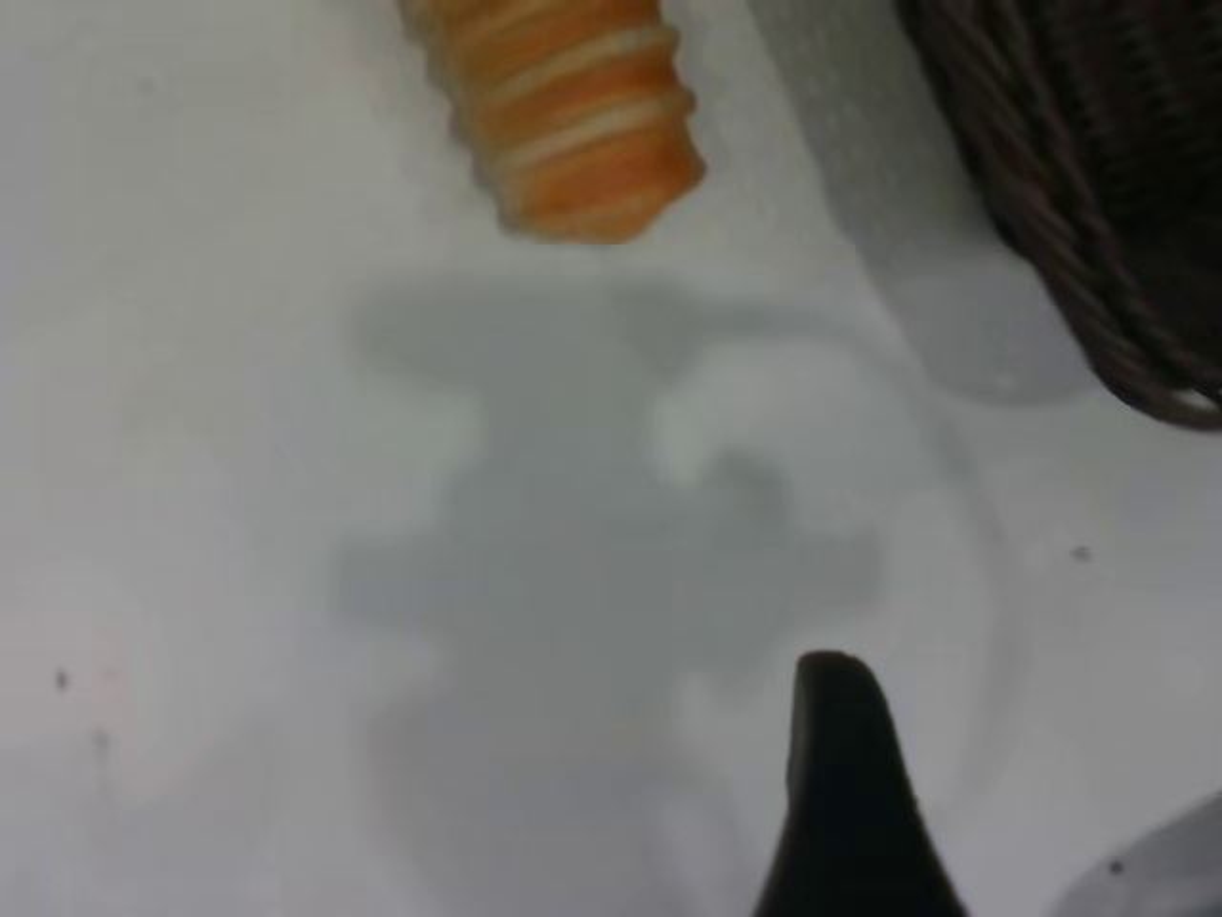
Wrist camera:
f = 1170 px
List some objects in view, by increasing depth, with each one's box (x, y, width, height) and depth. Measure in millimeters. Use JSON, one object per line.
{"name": "orange striped bread", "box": [401, 0, 304, 243], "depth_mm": 294}
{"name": "dark brown wicker basket", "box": [897, 0, 325, 430], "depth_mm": 337}

